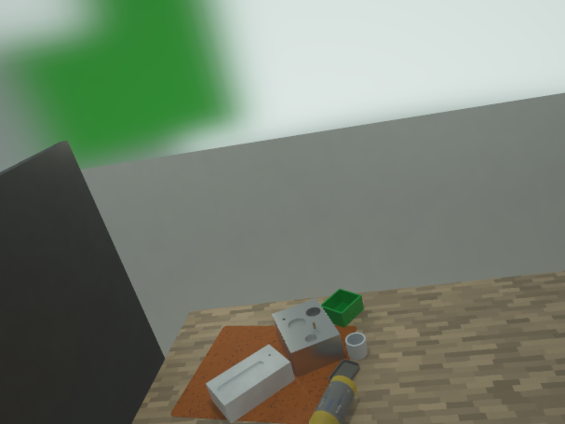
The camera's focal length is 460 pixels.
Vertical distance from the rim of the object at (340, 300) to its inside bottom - 0.039 m
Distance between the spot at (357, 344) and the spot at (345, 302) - 0.215 m
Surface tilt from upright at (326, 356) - 0 degrees
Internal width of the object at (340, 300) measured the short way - 0.063 m
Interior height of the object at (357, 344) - 0.037 m
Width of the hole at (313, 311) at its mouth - 0.036 m
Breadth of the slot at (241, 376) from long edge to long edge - 0.020 m
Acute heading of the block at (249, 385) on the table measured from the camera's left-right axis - 34 degrees
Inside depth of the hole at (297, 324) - 0.005 m
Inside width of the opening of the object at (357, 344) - 0.037 m
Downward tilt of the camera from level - 23 degrees
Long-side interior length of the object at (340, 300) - 0.076 m
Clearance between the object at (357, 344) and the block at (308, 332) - 0.009 m
